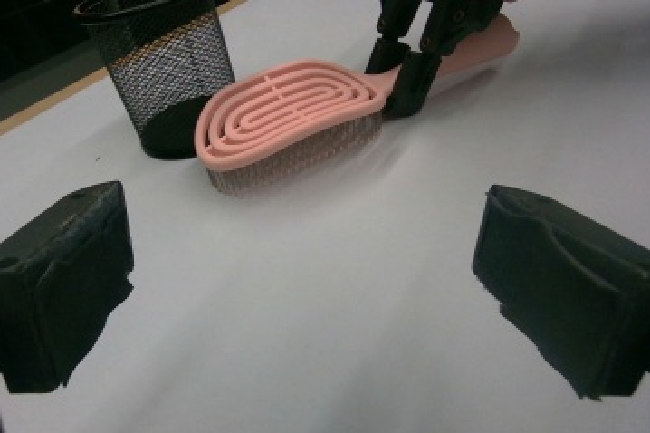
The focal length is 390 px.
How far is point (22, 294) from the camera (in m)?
0.062
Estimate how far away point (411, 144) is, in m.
0.246
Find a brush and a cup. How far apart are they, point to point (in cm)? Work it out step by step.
Brush: pixel (290, 104), depth ≈ 23.6 cm
Cup: pixel (158, 73), depth ≈ 24.1 cm
Offset in the image plane ≈ 8.4 cm
Depth offset = 24.1 - 23.6 = 0.5 cm
Distance = √(offset in the image plane² + depth offset²) = √(8.4² + 0.5²) = 8.4 cm
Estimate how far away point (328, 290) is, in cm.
17.9
